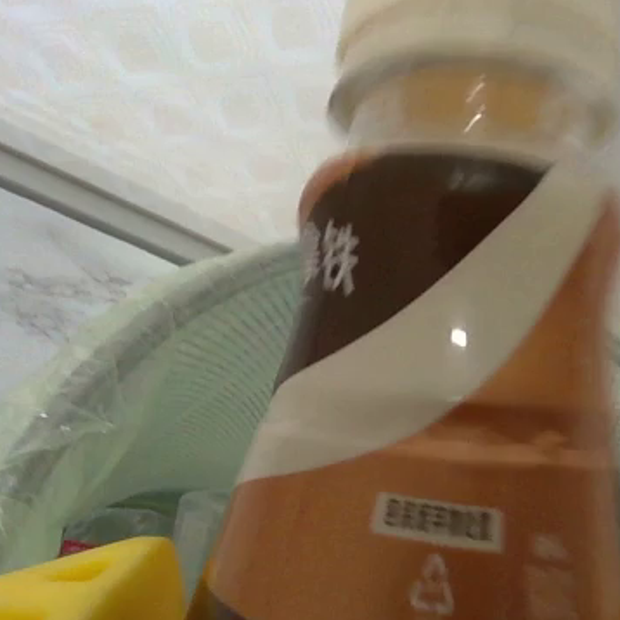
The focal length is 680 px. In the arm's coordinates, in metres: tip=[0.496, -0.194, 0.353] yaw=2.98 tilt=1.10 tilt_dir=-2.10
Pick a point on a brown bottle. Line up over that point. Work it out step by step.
Brown bottle: pixel (449, 471)
Where the gripper would land: (401, 575)
Gap right in the picture ~ -0.010 m (measured parallel to the ground, though from here the point appears right of the landing spot)
Gap up in the picture ~ 0.007 m
Picture right, in the arm's axes = (cos(yaw), sin(yaw)) = (cos(2.98), sin(2.98)) = (-0.987, 0.161)
Picture up, in the arm's axes = (-sin(yaw), cos(yaw)) = (-0.161, -0.987)
Move = gap right * picture right + gap up * picture up = -0.010 * (-0.987, 0.161) + 0.007 * (-0.161, -0.987) = (0.009, -0.009) m
Goal = tip + move = (0.496, -0.194) + (0.009, -0.009) = (0.505, -0.203) m
Length of the move = sqrt(0.009**2 + (-0.009)**2) = 0.013 m
Lined up already (within 0.02 m)? 0.013 < 0.02, so yes
